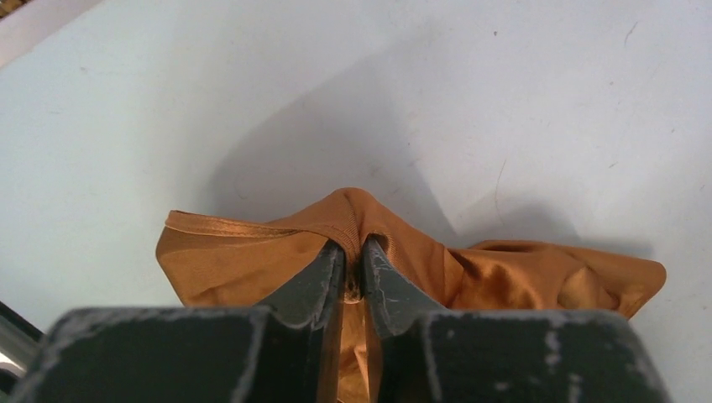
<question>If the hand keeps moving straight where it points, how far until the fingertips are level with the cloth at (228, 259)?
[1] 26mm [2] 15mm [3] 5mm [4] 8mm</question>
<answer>1</answer>
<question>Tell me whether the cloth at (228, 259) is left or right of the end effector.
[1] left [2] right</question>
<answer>1</answer>
